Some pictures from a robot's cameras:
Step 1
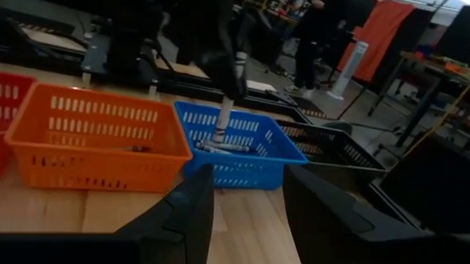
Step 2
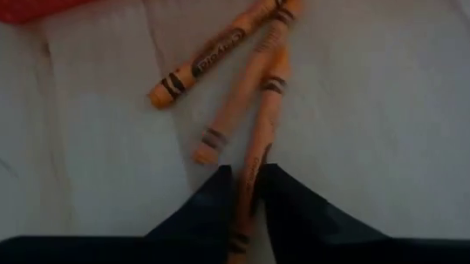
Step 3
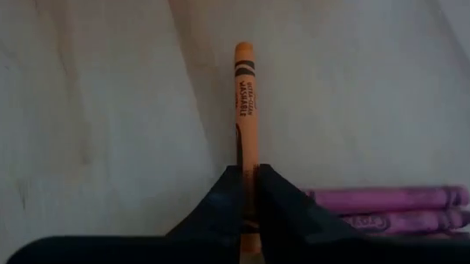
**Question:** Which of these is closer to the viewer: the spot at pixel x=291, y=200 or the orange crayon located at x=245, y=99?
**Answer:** spot at pixel x=291, y=200

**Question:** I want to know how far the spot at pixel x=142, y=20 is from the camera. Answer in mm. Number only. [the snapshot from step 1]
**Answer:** 434

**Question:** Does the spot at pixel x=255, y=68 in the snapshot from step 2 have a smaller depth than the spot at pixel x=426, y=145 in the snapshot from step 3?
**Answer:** yes

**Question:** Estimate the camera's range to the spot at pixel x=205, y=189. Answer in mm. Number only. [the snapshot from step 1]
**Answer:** 83

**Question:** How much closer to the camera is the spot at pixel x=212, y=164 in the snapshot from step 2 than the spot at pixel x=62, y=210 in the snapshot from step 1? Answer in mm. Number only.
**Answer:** 137

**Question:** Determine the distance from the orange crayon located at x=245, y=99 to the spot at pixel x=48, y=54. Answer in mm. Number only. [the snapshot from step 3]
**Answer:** 88

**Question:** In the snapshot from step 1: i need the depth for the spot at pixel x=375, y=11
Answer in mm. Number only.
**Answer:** 4471

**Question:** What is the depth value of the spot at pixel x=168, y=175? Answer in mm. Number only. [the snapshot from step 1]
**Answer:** 278

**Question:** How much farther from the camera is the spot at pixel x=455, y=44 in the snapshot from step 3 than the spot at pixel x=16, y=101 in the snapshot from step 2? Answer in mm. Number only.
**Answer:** 47

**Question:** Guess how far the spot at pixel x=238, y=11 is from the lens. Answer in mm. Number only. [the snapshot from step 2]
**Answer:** 112

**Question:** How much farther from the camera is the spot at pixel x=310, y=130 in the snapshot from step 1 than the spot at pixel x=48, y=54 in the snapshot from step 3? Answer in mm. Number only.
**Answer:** 364

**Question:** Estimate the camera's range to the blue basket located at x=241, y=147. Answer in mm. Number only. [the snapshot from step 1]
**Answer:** 423

